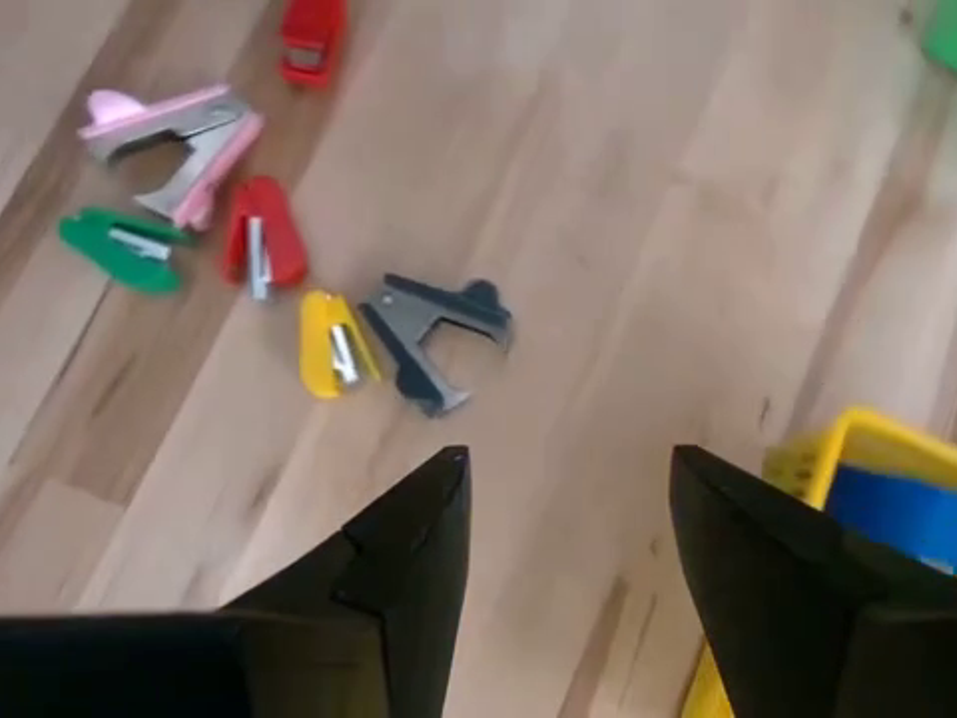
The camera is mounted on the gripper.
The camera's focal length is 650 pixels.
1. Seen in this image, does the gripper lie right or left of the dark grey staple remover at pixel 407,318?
right
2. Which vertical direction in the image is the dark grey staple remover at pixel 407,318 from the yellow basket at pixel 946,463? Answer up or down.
up
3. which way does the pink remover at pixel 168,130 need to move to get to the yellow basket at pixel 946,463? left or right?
right
